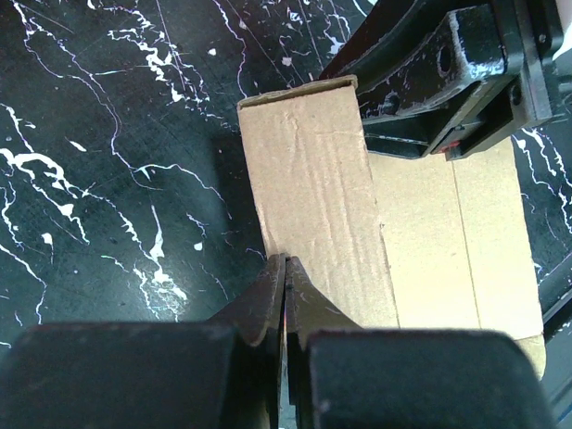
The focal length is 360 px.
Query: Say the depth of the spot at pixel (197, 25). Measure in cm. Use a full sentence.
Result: The spot at pixel (197, 25) is at a depth of 23.0 cm.
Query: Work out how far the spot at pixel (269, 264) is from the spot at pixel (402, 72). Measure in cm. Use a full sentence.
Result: The segment joining the spot at pixel (269, 264) and the spot at pixel (402, 72) has a length of 8.8 cm.
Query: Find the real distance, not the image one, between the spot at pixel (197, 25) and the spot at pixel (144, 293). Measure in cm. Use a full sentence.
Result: In the real scene, the spot at pixel (197, 25) and the spot at pixel (144, 293) are separated by 17.5 cm, point to point.
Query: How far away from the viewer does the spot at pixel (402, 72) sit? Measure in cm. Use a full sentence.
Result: Judging by eye, the spot at pixel (402, 72) is 13.6 cm from the camera.
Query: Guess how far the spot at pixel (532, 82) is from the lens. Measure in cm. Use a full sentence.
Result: Seen from the camera, the spot at pixel (532, 82) lies at a depth of 10.5 cm.
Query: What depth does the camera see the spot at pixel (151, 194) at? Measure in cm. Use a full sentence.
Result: Measured from the camera, the spot at pixel (151, 194) is 23.0 cm away.
